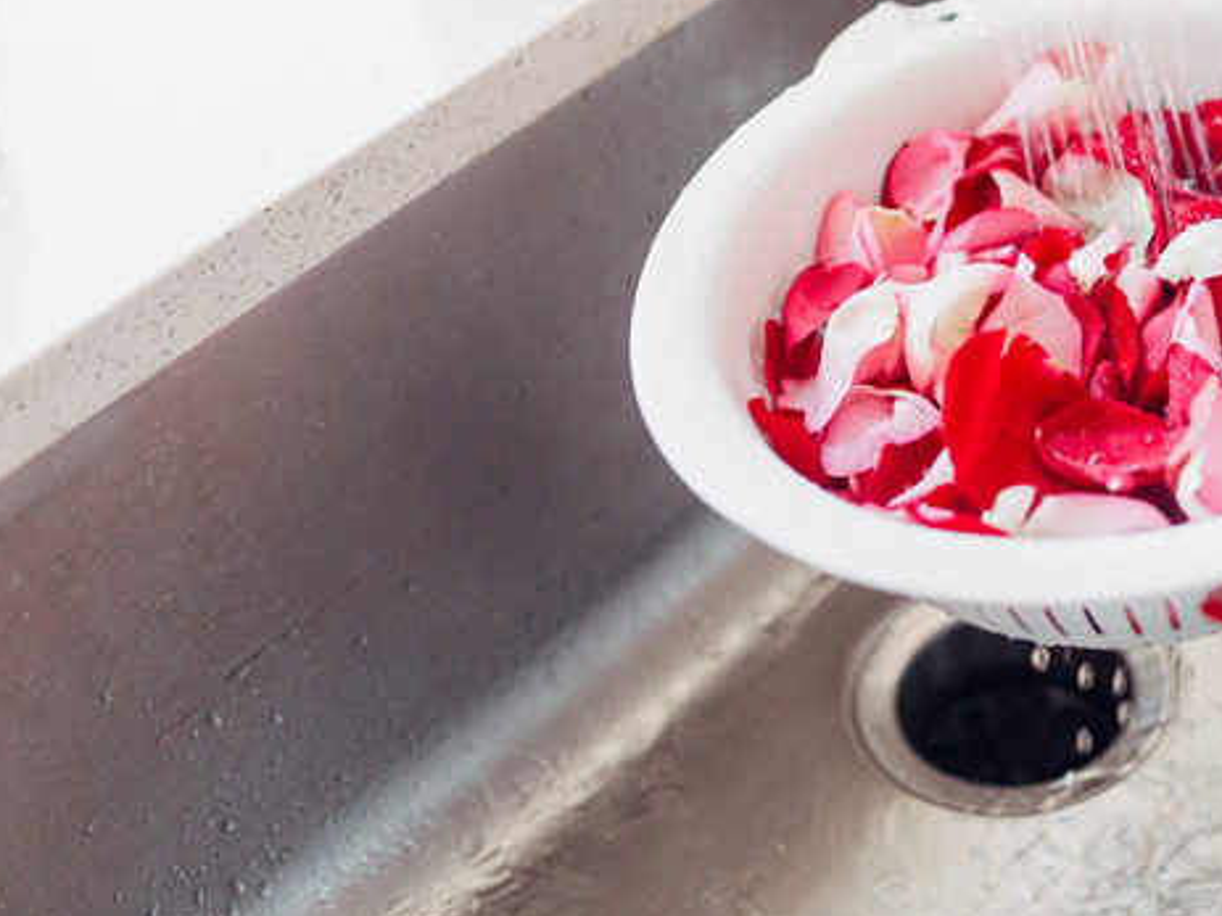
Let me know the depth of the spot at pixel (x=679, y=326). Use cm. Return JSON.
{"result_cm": 79.7}
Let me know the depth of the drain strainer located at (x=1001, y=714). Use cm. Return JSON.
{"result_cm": 103.1}
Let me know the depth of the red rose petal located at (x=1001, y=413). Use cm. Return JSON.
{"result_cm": 79.3}
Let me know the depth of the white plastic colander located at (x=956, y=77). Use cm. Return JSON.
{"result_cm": 90.3}
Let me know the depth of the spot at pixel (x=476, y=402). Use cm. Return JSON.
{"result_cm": 97.1}
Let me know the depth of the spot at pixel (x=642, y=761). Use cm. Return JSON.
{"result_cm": 101.2}
